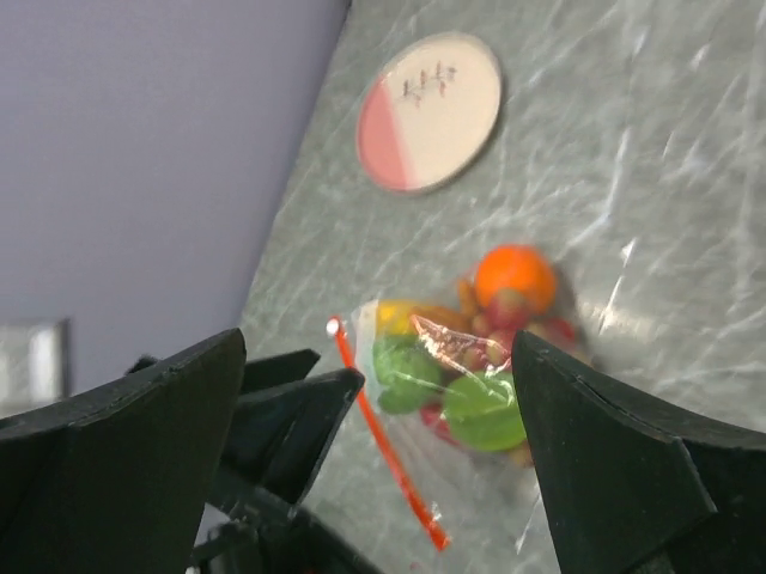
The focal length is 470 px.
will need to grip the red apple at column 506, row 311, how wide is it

~36 mm

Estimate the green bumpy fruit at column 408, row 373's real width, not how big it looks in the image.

~54 mm

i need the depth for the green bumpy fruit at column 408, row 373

~402 mm

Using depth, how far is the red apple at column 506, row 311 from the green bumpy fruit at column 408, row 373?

~98 mm

